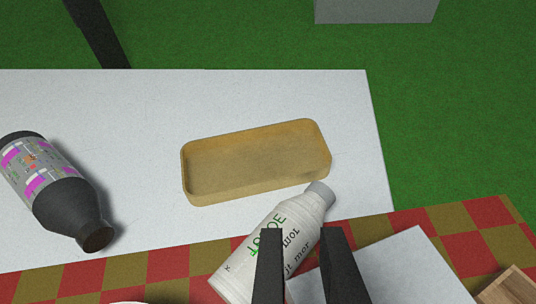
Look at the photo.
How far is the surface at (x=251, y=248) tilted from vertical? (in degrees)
68 deg
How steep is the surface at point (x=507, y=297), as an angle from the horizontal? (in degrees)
0 deg
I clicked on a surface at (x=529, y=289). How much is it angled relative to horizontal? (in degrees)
89 deg
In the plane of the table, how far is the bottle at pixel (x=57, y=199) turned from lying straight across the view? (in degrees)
40 deg
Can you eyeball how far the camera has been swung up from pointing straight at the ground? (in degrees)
38 deg
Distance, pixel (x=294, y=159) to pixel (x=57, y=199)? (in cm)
24.3 cm
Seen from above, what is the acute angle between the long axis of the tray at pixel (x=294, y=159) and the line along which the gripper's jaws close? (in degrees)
13 deg
